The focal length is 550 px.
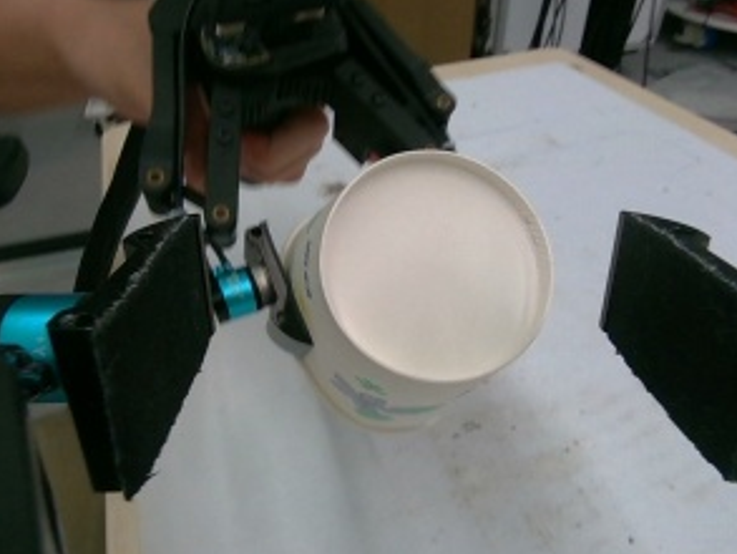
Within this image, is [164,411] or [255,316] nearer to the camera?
[164,411]

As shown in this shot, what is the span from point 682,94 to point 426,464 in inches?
94.47

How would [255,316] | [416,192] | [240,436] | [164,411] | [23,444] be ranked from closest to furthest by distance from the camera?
1. [23,444]
2. [164,411]
3. [416,192]
4. [240,436]
5. [255,316]

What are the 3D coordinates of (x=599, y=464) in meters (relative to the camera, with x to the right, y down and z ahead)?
(0.109, 0.089, 0.259)

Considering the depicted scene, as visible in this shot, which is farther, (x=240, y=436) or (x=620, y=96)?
(x=620, y=96)

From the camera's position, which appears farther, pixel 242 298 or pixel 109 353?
pixel 242 298

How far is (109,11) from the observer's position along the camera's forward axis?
0.787 feet

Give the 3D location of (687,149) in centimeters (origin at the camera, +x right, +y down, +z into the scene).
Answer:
(28.3, -11.3, 48.4)

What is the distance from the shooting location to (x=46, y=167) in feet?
5.794

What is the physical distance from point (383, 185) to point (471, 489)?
0.564 ft

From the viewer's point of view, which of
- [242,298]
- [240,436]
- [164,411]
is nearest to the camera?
[164,411]

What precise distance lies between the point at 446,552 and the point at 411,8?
190.7 centimetres

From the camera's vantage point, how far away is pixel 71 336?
0.218 ft

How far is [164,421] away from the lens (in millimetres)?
85

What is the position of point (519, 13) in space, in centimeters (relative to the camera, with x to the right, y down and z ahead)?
(53.5, -93.5, 193.8)

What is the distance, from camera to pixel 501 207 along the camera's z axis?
0.140m

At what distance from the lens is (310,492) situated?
252 mm

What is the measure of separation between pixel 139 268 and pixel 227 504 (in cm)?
20.2

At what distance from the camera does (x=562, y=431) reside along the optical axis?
273 millimetres

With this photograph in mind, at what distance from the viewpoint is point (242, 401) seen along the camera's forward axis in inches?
11.51

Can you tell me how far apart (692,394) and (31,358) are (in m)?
0.095

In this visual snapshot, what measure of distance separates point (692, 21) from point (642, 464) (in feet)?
9.473

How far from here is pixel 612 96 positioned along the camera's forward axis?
574 millimetres
